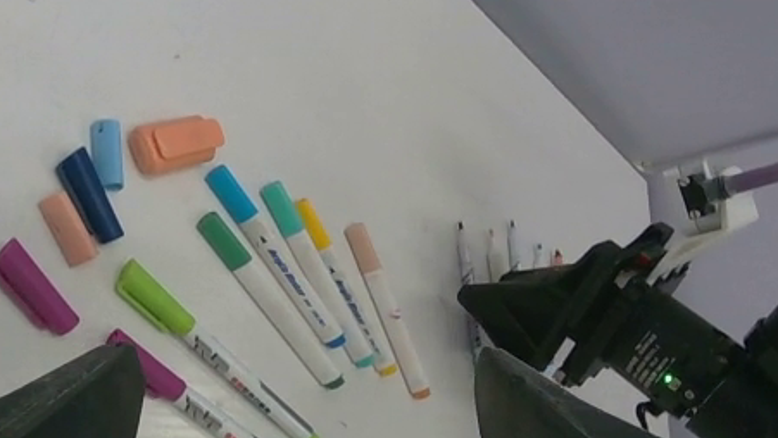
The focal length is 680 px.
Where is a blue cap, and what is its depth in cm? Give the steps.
Location: (221, 181)
Endpoints: (212, 169), (248, 218)
Size in pixels = √((248 - 212)² + (218 - 169)²) = 61 px
Actual size ≈ 3.1 cm
Distance = focal length × actual size / size in pixels = 680 × 3.1 / 61 = 34.6 cm
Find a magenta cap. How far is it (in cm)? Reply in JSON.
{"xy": [14, 269], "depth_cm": 25.6}
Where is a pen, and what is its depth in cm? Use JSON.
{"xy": [137, 285], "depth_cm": 29.5}
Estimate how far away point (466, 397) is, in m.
0.493
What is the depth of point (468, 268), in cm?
51.8
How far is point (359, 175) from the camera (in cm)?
44.2
